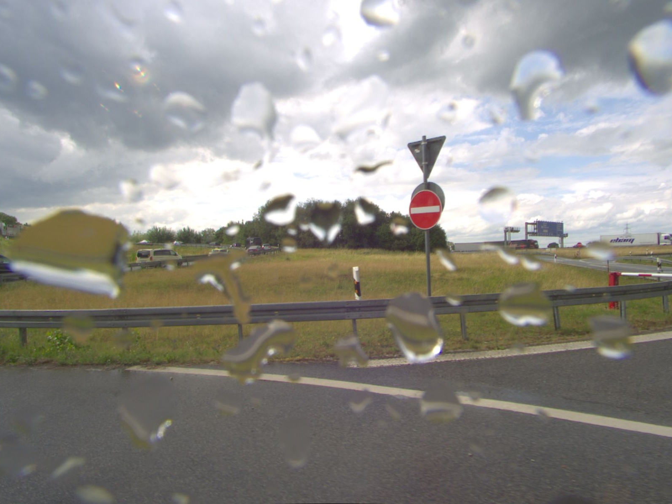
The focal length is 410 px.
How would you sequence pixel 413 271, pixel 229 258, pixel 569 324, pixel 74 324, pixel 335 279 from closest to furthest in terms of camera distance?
pixel 74 324
pixel 569 324
pixel 335 279
pixel 413 271
pixel 229 258

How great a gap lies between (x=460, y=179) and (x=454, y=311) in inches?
93.0

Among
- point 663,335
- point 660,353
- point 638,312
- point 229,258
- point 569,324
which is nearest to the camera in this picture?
point 660,353

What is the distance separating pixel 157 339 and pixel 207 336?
3.58ft

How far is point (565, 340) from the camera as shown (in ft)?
23.2

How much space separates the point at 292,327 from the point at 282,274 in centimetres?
2216

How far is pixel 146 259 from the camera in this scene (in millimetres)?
39492

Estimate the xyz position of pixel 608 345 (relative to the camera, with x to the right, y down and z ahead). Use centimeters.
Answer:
(440, 146, 669)

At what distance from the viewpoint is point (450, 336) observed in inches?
311

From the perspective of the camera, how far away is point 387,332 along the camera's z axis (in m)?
8.70

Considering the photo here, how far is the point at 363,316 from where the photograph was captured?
7.05m

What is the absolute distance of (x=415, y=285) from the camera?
2672 centimetres

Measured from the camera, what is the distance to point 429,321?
1019 centimetres

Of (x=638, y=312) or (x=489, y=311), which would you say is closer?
(x=489, y=311)

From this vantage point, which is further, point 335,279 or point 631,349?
point 335,279

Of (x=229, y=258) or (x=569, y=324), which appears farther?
(x=229, y=258)

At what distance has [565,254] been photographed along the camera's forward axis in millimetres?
80219

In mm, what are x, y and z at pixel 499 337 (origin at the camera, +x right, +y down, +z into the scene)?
(3101, 1552, 7835)

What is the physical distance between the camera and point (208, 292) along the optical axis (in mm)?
24642

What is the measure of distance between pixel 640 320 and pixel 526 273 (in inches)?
844

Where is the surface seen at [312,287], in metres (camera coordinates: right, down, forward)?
(-1.54, 2.25, 27.10)

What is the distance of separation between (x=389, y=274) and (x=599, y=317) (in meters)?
21.7

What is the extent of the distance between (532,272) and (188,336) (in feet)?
84.6
